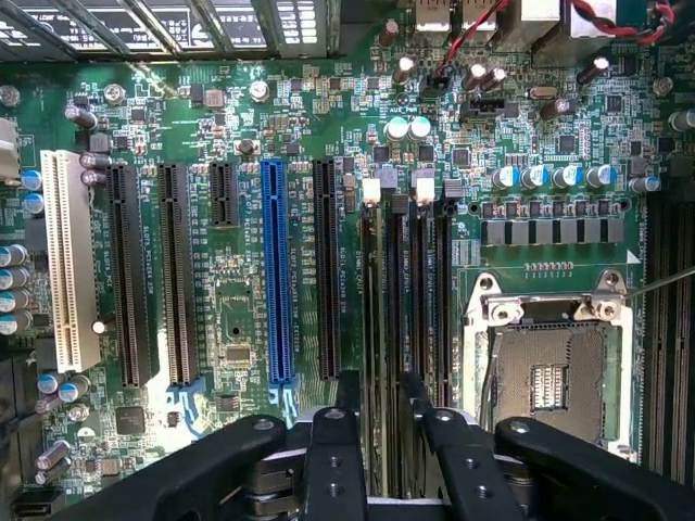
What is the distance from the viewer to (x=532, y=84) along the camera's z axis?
0.590 feet

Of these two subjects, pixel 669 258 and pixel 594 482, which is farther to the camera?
pixel 669 258

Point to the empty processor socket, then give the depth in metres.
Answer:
[547,375], 0.188 metres

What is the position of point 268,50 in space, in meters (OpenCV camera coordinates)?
(-0.031, -0.086, 0.169)

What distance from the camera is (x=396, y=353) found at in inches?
7.24

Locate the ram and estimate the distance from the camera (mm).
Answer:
(376,326), 183 mm

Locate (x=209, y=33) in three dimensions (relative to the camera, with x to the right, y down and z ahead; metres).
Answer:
(-0.051, -0.086, 0.156)

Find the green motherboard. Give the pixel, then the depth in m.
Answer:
(239,282), 0.182 m

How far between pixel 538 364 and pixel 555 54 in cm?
12.9

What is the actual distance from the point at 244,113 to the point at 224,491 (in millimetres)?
143

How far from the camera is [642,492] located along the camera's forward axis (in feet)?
0.241

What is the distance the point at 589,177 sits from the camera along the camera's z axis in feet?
0.598

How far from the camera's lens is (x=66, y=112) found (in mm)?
161

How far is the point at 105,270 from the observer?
7.06 inches

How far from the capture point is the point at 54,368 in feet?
0.574

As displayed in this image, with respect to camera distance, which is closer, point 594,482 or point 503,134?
point 594,482

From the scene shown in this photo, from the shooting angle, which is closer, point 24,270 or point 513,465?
point 513,465

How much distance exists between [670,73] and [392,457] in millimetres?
205

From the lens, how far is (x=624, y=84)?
182 millimetres

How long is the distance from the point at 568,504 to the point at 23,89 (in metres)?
0.230
